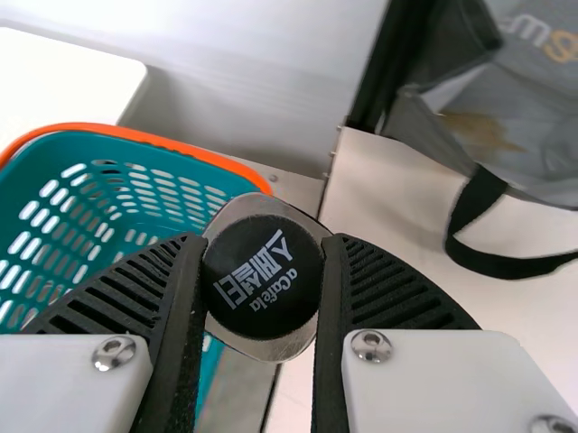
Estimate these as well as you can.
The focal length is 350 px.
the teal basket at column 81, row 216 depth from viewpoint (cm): 43.9
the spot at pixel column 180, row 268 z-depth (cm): 10.2
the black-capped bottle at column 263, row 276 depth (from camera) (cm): 10.6
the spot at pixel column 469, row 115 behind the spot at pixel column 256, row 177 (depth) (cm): 14.4
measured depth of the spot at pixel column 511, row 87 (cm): 48.7
